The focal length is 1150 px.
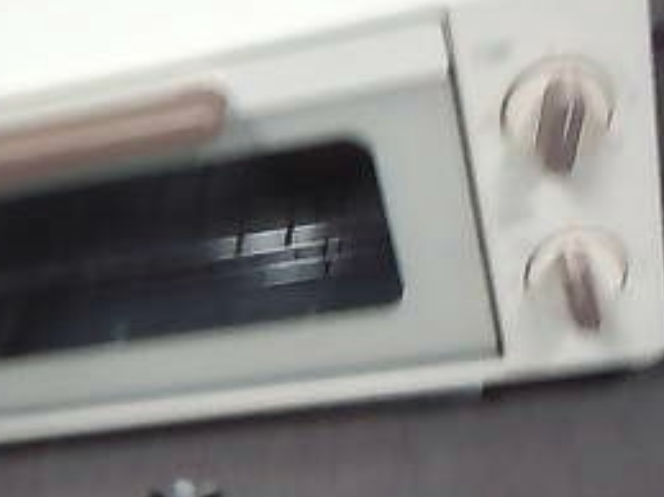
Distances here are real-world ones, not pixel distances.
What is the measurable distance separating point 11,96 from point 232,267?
112 millimetres

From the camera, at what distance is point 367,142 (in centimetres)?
42.8

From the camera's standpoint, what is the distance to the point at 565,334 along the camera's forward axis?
0.48 m

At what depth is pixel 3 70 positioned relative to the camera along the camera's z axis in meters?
0.43

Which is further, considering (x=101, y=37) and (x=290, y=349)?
(x=290, y=349)

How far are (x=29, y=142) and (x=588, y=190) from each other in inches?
8.00

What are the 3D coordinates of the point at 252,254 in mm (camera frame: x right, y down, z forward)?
(-32, 3, 463)

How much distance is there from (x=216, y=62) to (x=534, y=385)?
0.22 m

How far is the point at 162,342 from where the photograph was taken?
0.49 metres

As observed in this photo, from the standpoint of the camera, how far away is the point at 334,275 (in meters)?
0.47

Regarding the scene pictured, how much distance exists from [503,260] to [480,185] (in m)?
0.04

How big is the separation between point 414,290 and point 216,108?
0.388 ft

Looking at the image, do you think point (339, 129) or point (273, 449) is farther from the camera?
point (273, 449)

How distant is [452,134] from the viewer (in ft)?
1.39

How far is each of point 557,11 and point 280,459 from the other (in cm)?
23.0

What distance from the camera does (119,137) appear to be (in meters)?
0.40

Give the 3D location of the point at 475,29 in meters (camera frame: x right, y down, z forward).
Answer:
(0.048, -0.074, 0.402)

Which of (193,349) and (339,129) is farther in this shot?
(193,349)

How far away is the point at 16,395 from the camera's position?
0.51m

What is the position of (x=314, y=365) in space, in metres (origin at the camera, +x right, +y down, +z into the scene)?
(-0.008, 0.050, 0.498)

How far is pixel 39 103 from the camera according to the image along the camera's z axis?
1.367 ft
